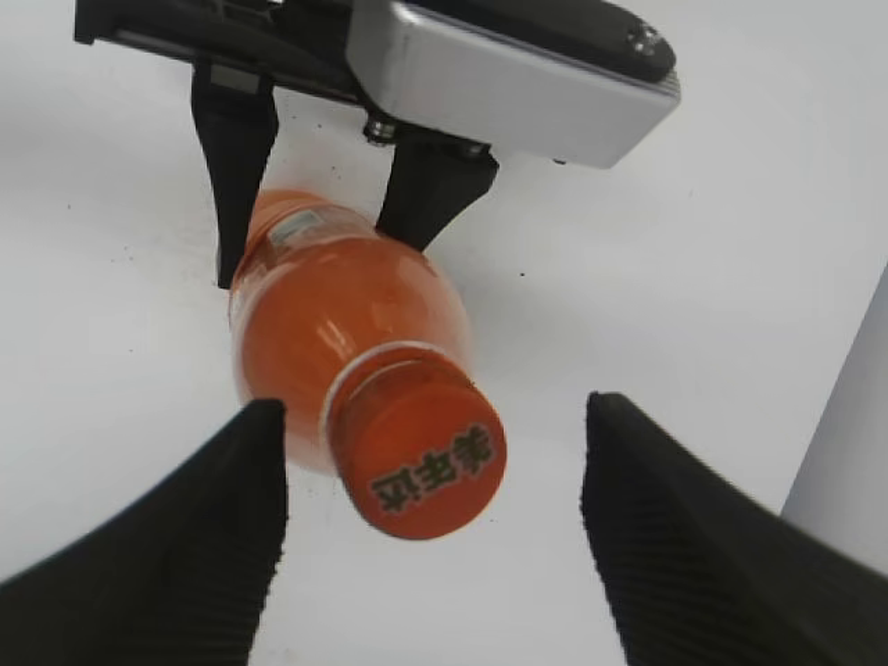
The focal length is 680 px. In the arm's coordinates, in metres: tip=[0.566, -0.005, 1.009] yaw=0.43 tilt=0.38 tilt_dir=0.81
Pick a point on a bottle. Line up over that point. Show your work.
Bottle: pixel (350, 329)
Going straight down, the gripper lands at: (440, 450)
Gap right in the picture ≈ -0.006 m
Gap up in the picture ≈ 0.011 m
Picture right, in the arm's axes = (cos(yaw), sin(yaw)) = (cos(0.43), sin(0.43)) = (0.909, 0.417)
Picture up, in the arm's axes = (-sin(yaw), cos(yaw)) = (-0.417, 0.909)
Move = gap right · picture right + gap up · picture up = -0.006 · (0.909, 0.417) + 0.011 · (-0.417, 0.909) = (-0.010, 0.007) m
New position = tip + move = (0.566, -0.005) + (-0.010, 0.007) = (0.556, 0.002) m
Length of the move = √((-0.010)² + 0.007²) = 0.012 m
Lined up before the move (within 0.02 m)? 0.012 < 0.02, so yes
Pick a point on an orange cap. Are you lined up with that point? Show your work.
Orange cap: pixel (418, 437)
Going straight down, the gripper lands at: (440, 450)
Gap right in the picture ≈ -0.005 m
Gap up in the picture ≈ 0.006 m
Picture right, in the arm's axes = (cos(yaw), sin(yaw)) = (cos(0.43), sin(0.43)) = (0.909, 0.417)
Picture up, in the arm's axes = (-sin(yaw), cos(yaw)) = (-0.417, 0.909)
Move = gap right · picture right + gap up · picture up = -0.005 · (0.909, 0.417) + 0.006 · (-0.417, 0.909) = (-0.007, 0.003) m
New position = tip + move = (0.566, -0.005) + (-0.007, 0.003) = (0.559, -0.002) m
Length of the move = √((-0.007)² + 0.003²) = 0.008 m
Lined up (within 0.02 m)? 0.008 < 0.02, so yes
